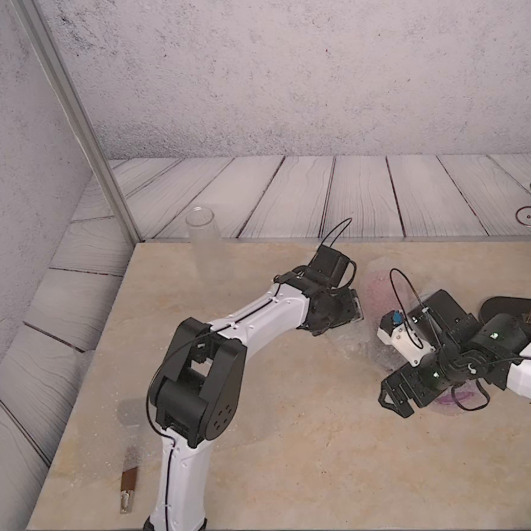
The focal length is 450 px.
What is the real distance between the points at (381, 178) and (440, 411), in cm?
56.6
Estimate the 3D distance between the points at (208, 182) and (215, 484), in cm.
69.2
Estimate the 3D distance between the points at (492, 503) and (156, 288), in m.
0.879
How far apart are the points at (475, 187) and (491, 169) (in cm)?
6.0
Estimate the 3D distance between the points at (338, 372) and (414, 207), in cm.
49.3
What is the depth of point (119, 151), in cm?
106.6
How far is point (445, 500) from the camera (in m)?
0.815
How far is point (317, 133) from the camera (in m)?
1.038
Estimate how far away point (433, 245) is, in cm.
123.7
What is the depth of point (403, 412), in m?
0.685
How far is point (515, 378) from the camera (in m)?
0.525
